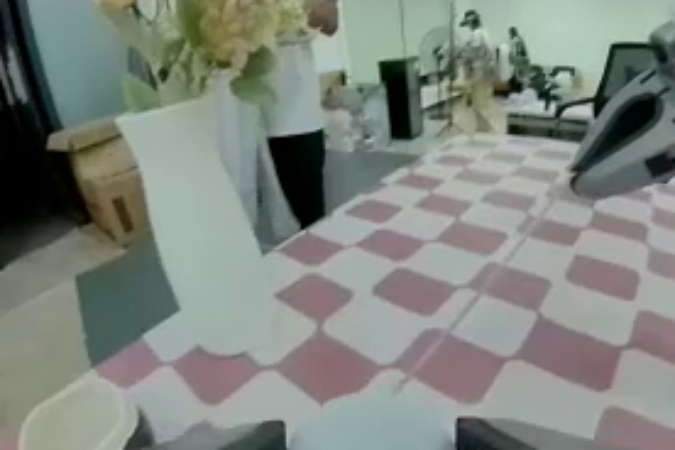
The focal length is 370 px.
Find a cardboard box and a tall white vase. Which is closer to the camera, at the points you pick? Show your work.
Cardboard box: pixel (116, 201), depth ~ 208.1 cm
Tall white vase: pixel (213, 262), depth ~ 30.2 cm
Comparison: 30.2 < 208.1
Answer: tall white vase
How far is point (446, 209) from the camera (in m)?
0.565
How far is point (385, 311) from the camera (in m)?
0.378
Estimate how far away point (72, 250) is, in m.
2.216
